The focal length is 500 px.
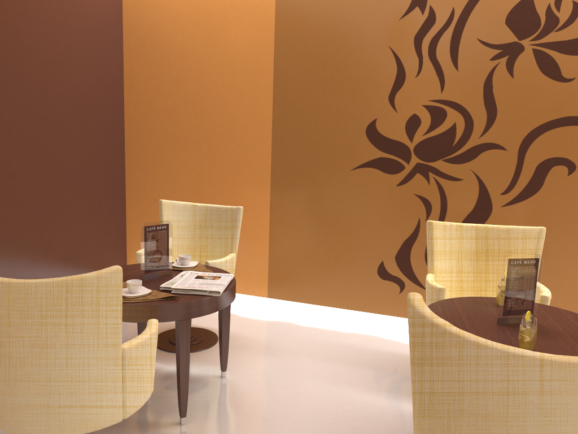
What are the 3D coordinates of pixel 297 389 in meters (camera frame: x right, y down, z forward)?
(0.05, 1.05, 3.06)

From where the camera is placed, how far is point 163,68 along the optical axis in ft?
14.9

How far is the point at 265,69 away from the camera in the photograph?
4223mm

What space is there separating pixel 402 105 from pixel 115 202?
2.76 metres

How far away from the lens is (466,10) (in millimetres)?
3638

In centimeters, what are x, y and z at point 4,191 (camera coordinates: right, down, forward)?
(-202, -18, 357)

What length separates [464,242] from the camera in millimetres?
3380

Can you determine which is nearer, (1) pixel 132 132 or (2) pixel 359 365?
(2) pixel 359 365

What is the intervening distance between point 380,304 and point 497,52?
211 cm

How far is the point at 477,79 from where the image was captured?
145 inches

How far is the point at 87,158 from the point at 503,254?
3421 millimetres

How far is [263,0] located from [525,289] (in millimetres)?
3086

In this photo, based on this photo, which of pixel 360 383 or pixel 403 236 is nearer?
pixel 360 383

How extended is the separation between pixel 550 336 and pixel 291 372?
163cm

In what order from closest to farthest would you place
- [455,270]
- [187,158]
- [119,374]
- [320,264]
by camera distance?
[119,374] < [455,270] < [320,264] < [187,158]

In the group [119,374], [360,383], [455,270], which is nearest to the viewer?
[119,374]

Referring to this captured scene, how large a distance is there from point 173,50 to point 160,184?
4.01ft

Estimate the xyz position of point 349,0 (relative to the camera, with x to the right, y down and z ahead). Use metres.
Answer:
(0.47, -1.69, 3.91)

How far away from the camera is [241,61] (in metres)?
4.28

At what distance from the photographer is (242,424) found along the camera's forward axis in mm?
2669

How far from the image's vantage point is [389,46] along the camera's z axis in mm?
3851

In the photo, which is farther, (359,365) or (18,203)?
(18,203)

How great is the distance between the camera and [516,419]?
51.9 inches
